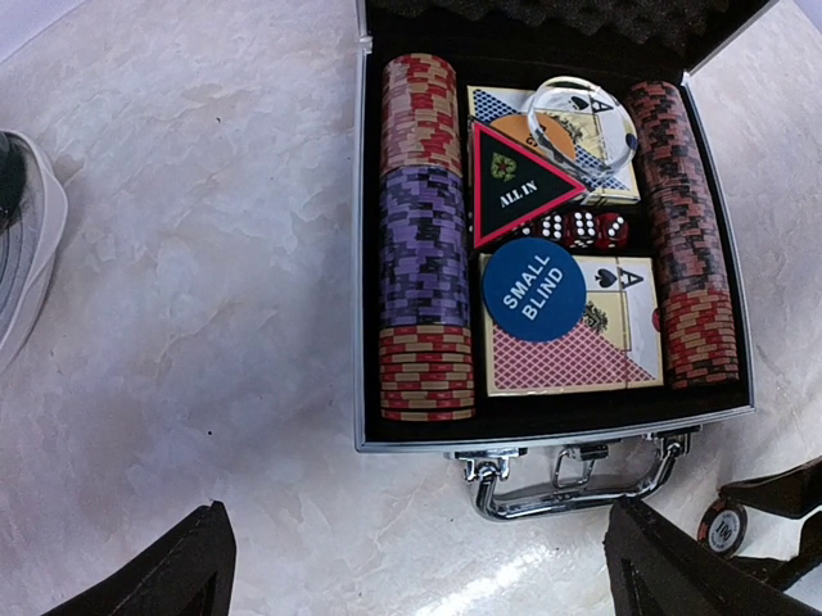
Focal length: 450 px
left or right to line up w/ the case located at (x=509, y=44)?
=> right
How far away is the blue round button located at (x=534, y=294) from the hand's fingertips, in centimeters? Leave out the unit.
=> 12.8
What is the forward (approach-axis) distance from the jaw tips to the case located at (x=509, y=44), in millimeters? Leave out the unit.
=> 195
